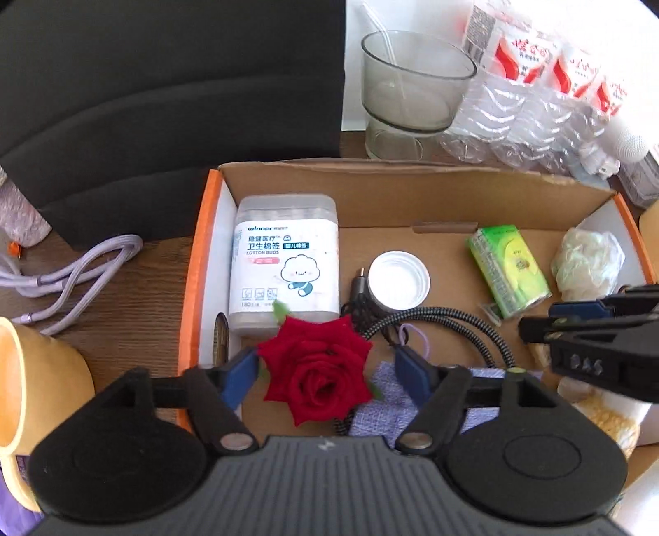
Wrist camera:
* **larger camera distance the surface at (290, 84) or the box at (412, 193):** The box at (412, 193).
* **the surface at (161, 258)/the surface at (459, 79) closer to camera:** The surface at (459, 79).
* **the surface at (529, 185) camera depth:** 0.186 m.
